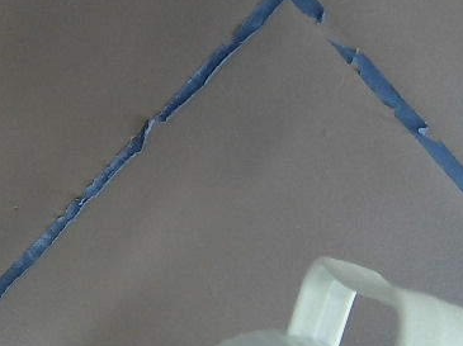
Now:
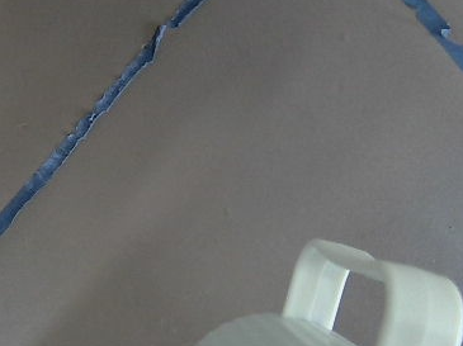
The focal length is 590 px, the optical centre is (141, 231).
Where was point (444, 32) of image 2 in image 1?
[422, 130]
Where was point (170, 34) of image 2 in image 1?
[158, 128]
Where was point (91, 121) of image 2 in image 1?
[81, 204]
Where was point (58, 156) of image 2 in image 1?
[48, 236]
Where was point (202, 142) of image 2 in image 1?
[187, 226]
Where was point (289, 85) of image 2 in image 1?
[272, 176]
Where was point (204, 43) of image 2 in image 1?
[191, 136]
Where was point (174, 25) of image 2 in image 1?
[162, 120]
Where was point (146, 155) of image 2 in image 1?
[133, 237]
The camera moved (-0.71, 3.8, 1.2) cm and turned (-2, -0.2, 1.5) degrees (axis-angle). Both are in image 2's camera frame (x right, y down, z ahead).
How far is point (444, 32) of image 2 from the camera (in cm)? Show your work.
In image 1: (422, 130)
Lens distortion: small
Corrected for the turn = (422, 130) rotated by (2, 0.2, -1.5) degrees = (423, 101)
Shift in y = 101 - 32 = 69 px
Pixels from centre = 101 - 231 = -130 px
Depth = (focal length * move down - pixels from centre * move ahead) / shift = (590 * 3.8 - (-130) * 1.2) / 69 = (2242 - (-156)) / 69 = 2398 / 69 = 34.8 cm
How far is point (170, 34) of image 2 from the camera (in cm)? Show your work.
In image 1: (158, 128)
Lens distortion: small
Corrected for the turn = (158, 128) rotated by (2, 0.2, -1.5) degrees = (157, 106)
Shift in y = 106 - 34 = 72 px
Pixels from centre = 106 - 231 = -125 px
Depth = (focal length * move down - pixels from centre * move ahead) / shift = (590 * 3.8 - (-125) * 1.2) / 72 = (2242 - (-150)) / 72 = 2392 / 72 = 33.2 cm
